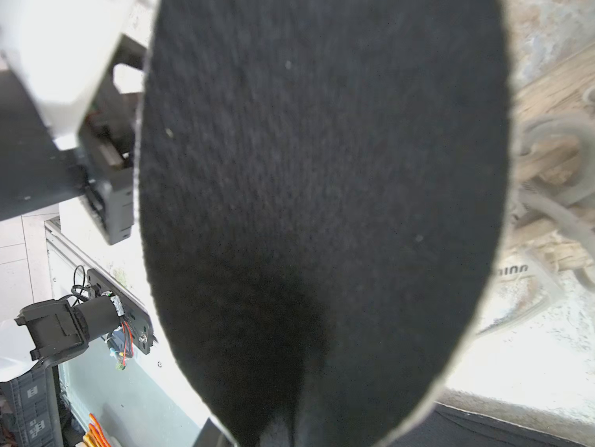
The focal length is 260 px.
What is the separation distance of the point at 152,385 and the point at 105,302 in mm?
163

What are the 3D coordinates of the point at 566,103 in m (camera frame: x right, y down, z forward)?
(0.121, -0.051, 0.136)

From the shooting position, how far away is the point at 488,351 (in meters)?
0.204

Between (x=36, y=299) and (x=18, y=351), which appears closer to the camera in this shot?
(x=18, y=351)

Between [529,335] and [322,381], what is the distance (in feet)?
0.647

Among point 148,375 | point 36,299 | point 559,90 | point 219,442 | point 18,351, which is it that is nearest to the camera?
point 219,442

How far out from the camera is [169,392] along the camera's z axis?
1.378 ft

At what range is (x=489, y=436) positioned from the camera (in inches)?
8.18

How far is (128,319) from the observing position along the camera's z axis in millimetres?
433

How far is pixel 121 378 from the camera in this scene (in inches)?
19.73

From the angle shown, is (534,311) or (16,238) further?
(16,238)

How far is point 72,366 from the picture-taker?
633 mm

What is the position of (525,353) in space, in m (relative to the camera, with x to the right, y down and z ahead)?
(0.157, 0.085, 0.195)

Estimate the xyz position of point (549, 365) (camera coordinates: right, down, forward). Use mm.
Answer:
(168, 89, 189)

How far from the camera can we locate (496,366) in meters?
0.204

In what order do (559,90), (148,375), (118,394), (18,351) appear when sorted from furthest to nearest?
(118,394), (148,375), (18,351), (559,90)

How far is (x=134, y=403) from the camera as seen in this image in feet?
1.605

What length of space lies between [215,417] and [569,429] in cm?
25.2

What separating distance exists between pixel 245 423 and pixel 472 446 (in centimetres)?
23.8

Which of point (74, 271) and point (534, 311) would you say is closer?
point (534, 311)

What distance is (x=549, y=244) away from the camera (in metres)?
0.162

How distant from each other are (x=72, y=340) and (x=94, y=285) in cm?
12.5
